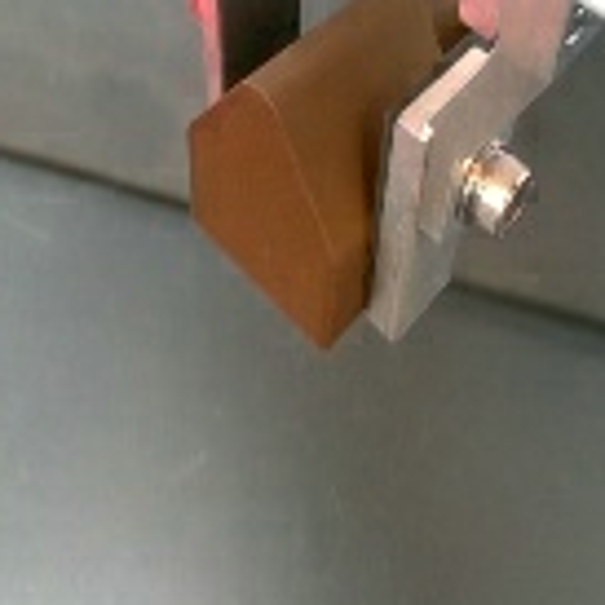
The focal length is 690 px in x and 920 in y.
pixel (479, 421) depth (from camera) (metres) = 0.28
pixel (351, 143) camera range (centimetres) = 13
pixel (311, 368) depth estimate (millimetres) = 286
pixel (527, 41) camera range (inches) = 4
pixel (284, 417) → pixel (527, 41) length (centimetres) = 19
